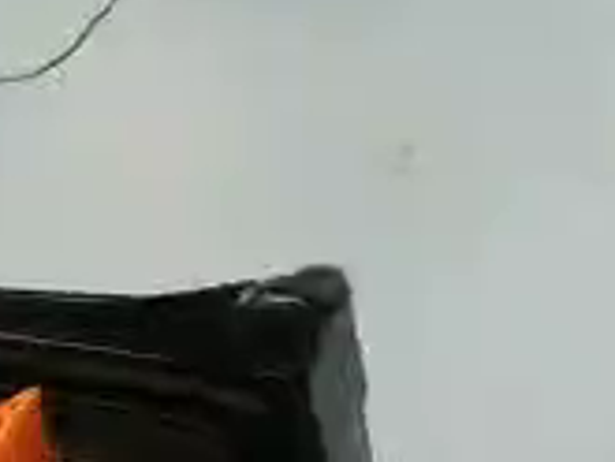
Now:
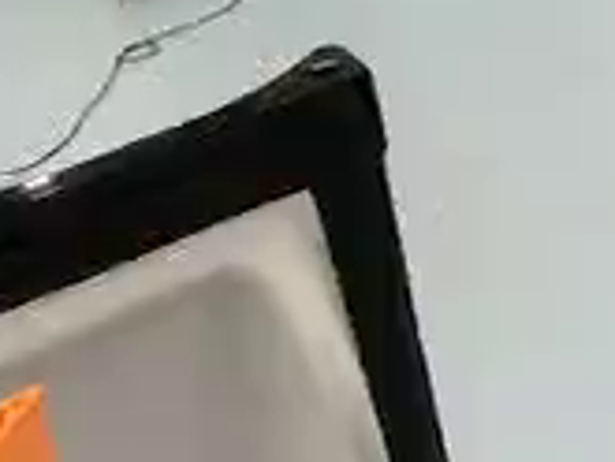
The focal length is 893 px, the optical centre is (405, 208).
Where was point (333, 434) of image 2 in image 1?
moved
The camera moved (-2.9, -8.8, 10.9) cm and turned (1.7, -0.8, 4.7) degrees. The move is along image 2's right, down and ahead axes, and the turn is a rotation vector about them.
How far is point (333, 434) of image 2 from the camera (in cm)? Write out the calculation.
Match in image 1: it moved, so can't triangulate
Estimated depth ≈ 30.5 cm
